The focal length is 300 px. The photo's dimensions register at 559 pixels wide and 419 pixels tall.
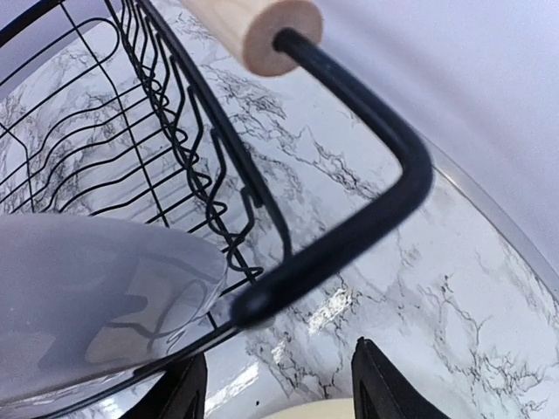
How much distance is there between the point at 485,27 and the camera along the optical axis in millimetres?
152

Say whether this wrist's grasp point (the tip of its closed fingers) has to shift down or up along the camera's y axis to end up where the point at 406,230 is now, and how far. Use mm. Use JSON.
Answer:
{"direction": "up", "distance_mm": 32}

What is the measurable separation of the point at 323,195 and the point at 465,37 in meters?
0.176

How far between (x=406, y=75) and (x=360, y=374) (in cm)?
26.0

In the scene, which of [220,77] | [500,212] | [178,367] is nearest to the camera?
[178,367]

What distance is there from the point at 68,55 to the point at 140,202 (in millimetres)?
370

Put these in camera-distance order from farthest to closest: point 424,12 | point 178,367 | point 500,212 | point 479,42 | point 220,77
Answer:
point 220,77 → point 500,212 → point 424,12 → point 479,42 → point 178,367

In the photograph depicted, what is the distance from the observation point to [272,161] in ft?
0.867

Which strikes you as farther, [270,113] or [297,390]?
[270,113]

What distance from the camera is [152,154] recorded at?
11.00 inches

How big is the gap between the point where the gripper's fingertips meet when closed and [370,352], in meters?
0.031

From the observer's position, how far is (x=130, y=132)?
29.4 centimetres

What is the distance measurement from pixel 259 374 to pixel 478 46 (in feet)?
0.963

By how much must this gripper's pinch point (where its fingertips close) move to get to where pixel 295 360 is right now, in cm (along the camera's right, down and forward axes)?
(1.4, 5.9, 10.3)

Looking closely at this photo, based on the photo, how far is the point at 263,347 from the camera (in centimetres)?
20.2

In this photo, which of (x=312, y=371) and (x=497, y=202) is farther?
(x=497, y=202)

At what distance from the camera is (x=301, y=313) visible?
210 mm

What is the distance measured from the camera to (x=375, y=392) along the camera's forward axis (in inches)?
2.73

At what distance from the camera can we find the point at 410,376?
0.600 feet

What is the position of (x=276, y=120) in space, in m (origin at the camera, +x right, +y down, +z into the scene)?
(0.003, -0.084, 0.283)

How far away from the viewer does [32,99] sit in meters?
0.355

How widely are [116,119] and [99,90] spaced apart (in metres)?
0.078

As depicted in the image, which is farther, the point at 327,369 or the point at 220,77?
the point at 220,77

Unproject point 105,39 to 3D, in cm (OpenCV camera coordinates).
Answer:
(-27.6, -27.6, 39.0)

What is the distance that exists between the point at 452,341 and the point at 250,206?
0.199 meters

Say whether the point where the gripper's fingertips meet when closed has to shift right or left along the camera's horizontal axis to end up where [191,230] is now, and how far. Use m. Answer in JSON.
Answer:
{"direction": "left", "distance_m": 0.069}

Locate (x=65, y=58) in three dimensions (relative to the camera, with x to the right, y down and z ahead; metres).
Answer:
(-0.359, -0.257, 0.389)
